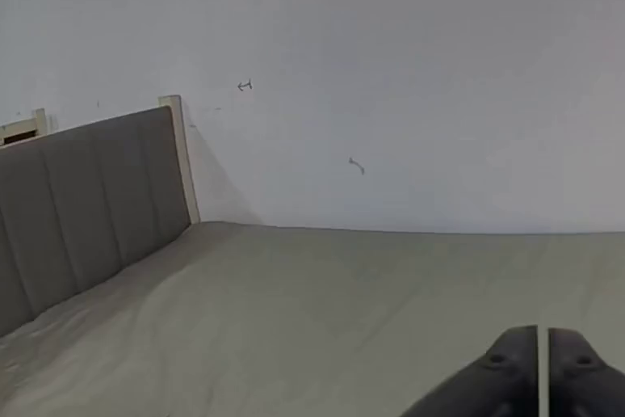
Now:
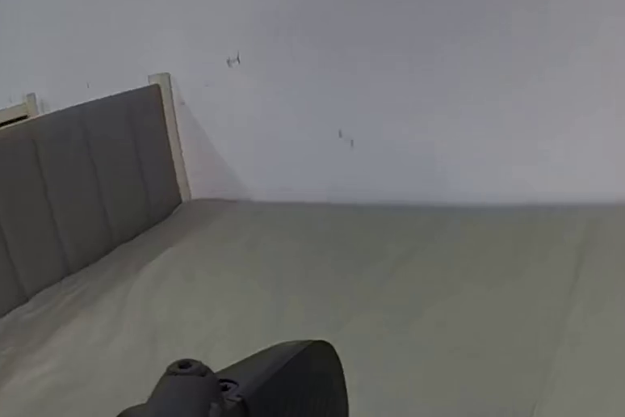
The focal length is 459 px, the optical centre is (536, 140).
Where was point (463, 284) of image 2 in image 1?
[476, 314]
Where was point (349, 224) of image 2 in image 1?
[359, 251]
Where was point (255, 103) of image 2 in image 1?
[266, 128]
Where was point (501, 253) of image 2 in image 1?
[512, 283]
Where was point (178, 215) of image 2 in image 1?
[187, 237]
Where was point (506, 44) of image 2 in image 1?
[518, 74]
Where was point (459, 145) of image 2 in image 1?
[470, 175]
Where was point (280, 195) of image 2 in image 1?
[290, 221]
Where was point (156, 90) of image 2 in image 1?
[166, 111]
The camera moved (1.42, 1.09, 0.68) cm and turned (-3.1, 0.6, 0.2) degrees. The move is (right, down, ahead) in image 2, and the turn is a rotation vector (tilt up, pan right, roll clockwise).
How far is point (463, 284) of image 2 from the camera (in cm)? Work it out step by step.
In image 1: (476, 314)
Lens distortion: too large to triangulate
Depth ≈ 77.5 cm
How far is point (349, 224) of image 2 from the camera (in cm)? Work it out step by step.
In image 1: (359, 251)
Lens distortion: too large to triangulate
Depth ≈ 101.3 cm
